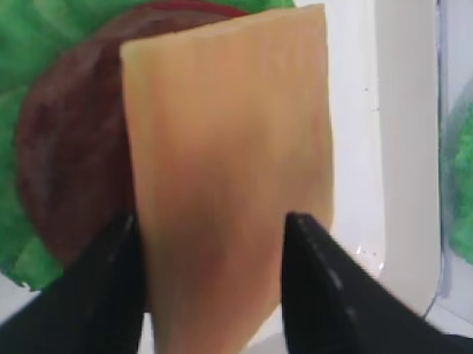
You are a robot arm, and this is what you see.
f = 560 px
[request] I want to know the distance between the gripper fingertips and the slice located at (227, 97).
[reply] The gap is 1.2 inches.
